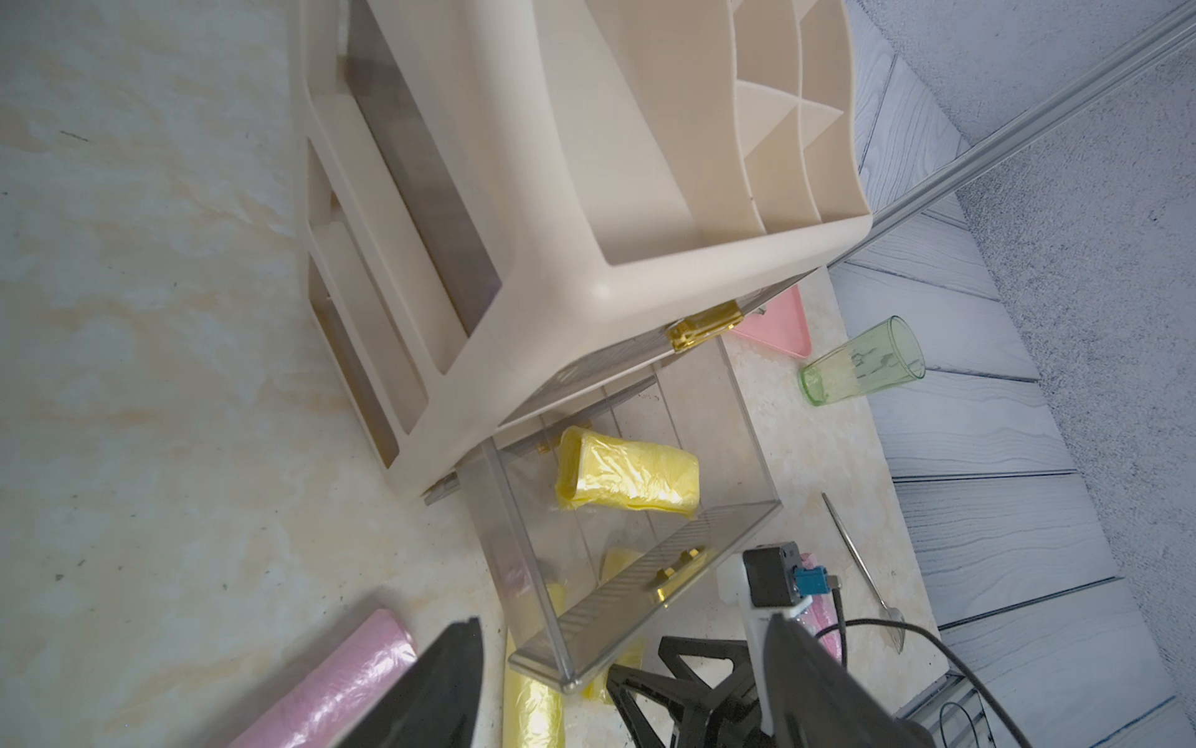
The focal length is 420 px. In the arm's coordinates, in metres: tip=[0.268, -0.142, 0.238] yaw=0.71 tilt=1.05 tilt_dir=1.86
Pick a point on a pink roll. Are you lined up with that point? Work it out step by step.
Pink roll: pixel (367, 663)
Going straight down, the gripper lands at: (406, 617)
Error right in the image: about -0.020 m
Error up in the image: about -0.021 m
Image right, in the arm's axes = (cos(yaw), sin(yaw)) = (cos(0.71), sin(0.71)) = (0.758, 0.652)
Image up, in the arm's axes = (-sin(yaw), cos(yaw)) = (-0.652, 0.758)
Move = error right * image right + error up * image up = -0.020 * (0.758, 0.652) + (-0.021) * (-0.652, 0.758) = (-0.001, -0.029) m
Target = tip + move = (0.268, -0.142) + (-0.001, -0.029) = (0.267, -0.171) m
Distance to move = sqrt((-0.001)^2 + (-0.029)^2) = 0.029 m
Lined up (within 0.02 m)? 0.029 >= 0.02, so no
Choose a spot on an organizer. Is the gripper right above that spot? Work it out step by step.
Organizer: pixel (658, 167)
Going straight down, the gripper lands at: (406, 617)
Error right in the image: about 0.013 m
Error up in the image: about 0.142 m
Image right, in the arm's axes = (cos(yaw), sin(yaw)) = (cos(0.71), sin(0.71)) = (0.758, 0.652)
Image up, in the arm's axes = (-sin(yaw), cos(yaw)) = (-0.652, 0.758)
Move = error right * image right + error up * image up = 0.013 * (0.758, 0.652) + 0.142 * (-0.652, 0.758) = (-0.083, 0.116) m
Target = tip + move = (0.268, -0.142) + (-0.083, 0.116) = (0.185, -0.026) m
Distance to move = sqrt((-0.083)^2 + 0.116^2) = 0.143 m
Lined up (within 0.02 m)? 0.143 >= 0.02, so no
